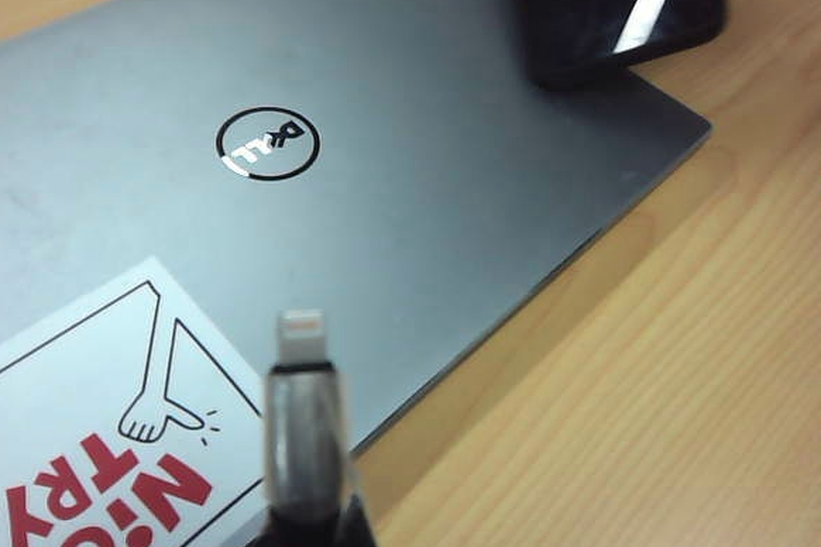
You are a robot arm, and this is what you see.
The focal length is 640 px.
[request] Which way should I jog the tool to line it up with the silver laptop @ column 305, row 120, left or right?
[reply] I'd say left.
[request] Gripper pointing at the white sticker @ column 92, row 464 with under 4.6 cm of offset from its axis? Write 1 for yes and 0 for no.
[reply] 0
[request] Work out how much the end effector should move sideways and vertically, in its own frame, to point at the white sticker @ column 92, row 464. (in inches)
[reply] Shift 2.8 in left and 2.2 in down.
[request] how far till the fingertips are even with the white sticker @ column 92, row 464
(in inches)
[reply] Approx. 2.5 in.
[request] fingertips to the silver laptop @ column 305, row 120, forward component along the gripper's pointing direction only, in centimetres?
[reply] I'd say 19.4 cm.
